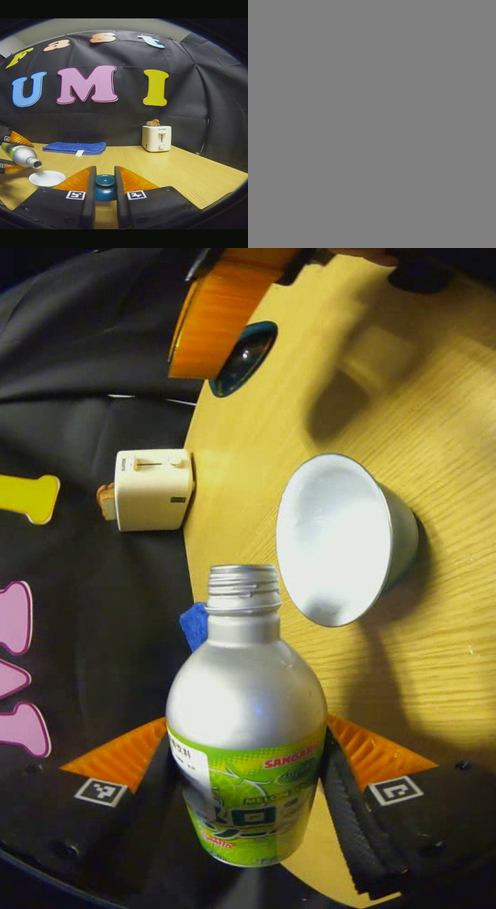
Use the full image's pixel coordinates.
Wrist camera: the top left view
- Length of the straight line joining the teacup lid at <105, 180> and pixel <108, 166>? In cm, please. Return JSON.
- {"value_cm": 24.6}
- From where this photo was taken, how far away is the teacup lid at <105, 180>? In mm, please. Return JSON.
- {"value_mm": 100}
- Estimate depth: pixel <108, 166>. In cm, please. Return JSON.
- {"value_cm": 32.6}
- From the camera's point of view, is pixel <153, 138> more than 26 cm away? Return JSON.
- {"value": true}
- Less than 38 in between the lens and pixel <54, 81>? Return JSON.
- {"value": true}
